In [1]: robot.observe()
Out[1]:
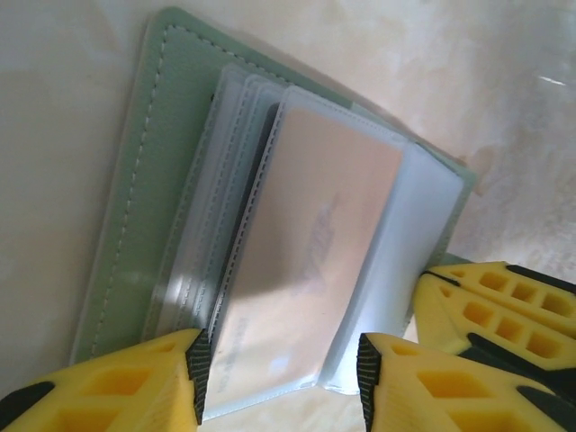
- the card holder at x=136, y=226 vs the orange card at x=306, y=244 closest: The card holder
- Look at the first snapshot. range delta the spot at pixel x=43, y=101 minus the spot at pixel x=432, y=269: -10 centimeters
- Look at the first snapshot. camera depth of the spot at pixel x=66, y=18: 6 centimeters
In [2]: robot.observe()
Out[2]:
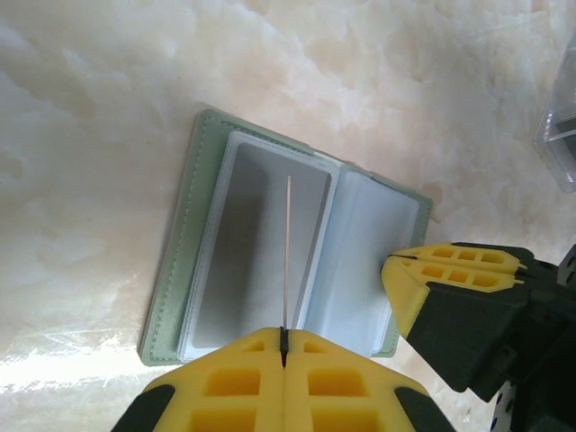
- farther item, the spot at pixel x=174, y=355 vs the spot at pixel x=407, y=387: The spot at pixel x=174, y=355
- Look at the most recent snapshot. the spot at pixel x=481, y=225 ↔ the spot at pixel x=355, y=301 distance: 15 centimeters
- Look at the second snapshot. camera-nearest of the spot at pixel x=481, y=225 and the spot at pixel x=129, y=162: The spot at pixel x=129, y=162
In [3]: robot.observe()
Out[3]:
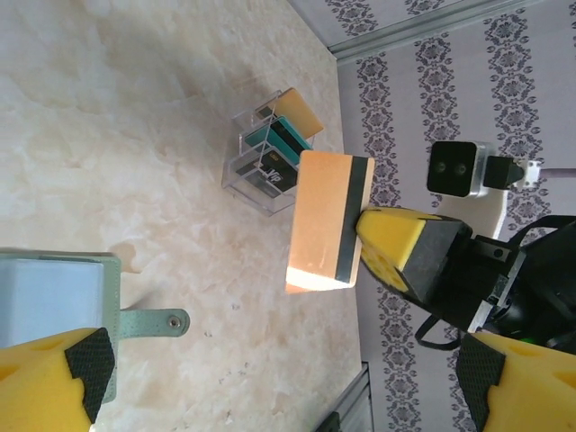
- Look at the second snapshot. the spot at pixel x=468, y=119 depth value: 24 centimeters
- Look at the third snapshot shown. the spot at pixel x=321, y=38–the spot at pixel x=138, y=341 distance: 73 centimeters
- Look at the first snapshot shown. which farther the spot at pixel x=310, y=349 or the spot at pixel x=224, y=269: The spot at pixel x=310, y=349
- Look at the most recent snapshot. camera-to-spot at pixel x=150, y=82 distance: 32 centimeters
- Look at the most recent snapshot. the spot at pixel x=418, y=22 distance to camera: 74 centimeters
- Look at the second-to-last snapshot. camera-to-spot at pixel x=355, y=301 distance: 19 centimeters
